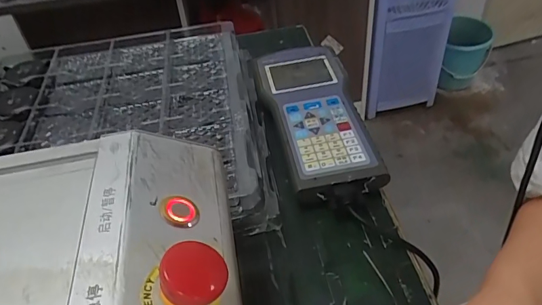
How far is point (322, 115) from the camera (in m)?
0.453
